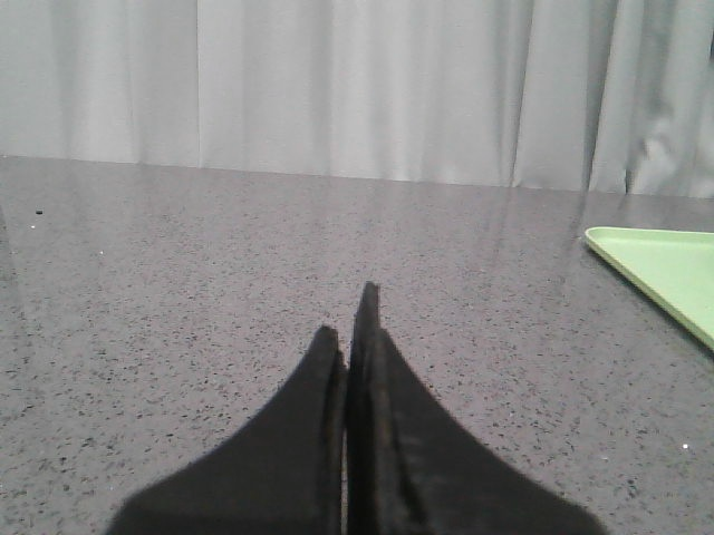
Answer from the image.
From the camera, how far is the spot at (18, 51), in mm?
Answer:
712 mm
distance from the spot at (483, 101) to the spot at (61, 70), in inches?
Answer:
21.8 in
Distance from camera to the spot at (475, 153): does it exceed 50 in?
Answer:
no
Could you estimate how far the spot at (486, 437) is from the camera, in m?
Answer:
0.256 m
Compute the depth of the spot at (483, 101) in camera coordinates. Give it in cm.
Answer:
72.8 cm
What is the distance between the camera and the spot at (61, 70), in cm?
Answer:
71.9 cm
